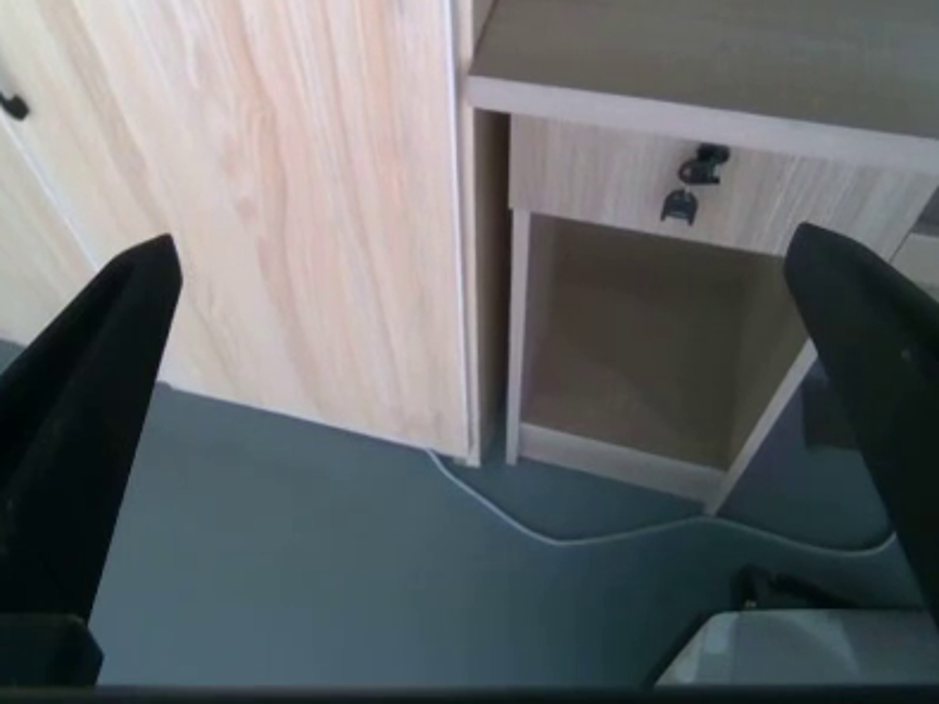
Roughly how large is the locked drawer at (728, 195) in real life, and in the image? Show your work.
Physical size ≈ 28.4 cm
Edges: (512, 162), (909, 224)
Size in the image = √((909 - 512)² + (224 - 162)²) = 402 px
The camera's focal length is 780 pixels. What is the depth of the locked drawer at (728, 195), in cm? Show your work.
Distance from the camera = focal length × physical size / size in the image = 780 × 28.4 / 402 = 55.1 cm
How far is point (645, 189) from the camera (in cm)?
58.0
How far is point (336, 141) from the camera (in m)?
0.622
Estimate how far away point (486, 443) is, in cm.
103.7
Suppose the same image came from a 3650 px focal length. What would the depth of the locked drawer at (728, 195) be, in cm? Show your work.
Distance from the camera = focal length × physical size / size in the image = 3650 × 28.4 / 402 = 257.9 cm
